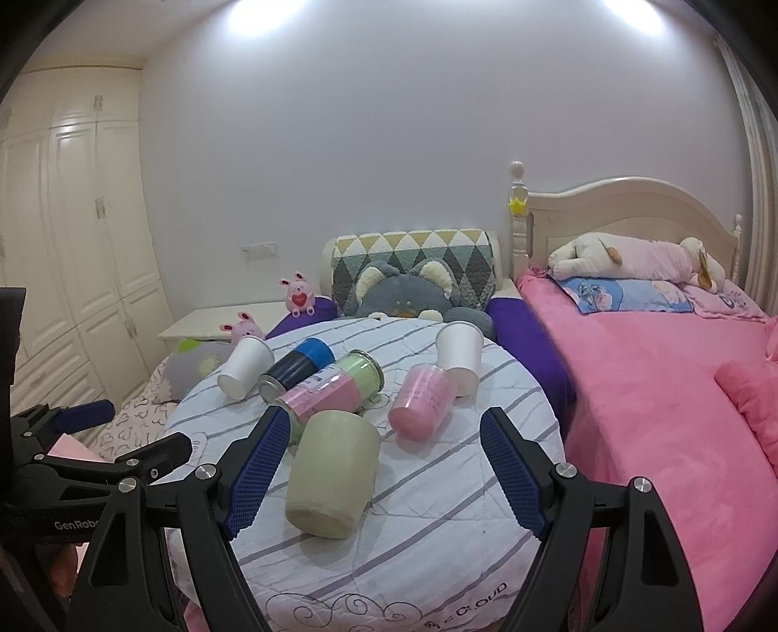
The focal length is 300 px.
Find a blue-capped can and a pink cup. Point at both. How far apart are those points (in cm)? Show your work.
Blue-capped can: at (311, 354), depth ≈ 41.1 cm
Pink cup: at (428, 391), depth ≈ 31.1 cm
Difference across the image ≈ 15.0 cm
Depth difference = 41.1 − 31.1 = 10.0 cm
Straight-line distance = √(difference across the image² + depth difference²) = √(15.0² + 10.0²) = 18.0 cm
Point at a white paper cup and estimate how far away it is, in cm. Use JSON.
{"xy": [252, 356], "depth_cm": 43.0}
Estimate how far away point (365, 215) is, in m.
1.269
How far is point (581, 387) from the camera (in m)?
0.576
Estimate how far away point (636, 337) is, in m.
0.659
